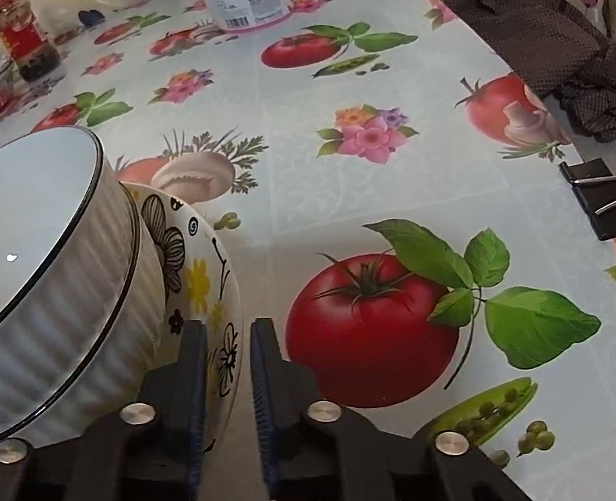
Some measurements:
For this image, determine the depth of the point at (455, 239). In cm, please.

18.0 centimetres

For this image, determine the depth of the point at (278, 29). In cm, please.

36.2 centimetres

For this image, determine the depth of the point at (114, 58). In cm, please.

41.6 centimetres

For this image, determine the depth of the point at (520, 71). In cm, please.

48.6 centimetres

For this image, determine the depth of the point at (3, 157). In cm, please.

13.2 centimetres

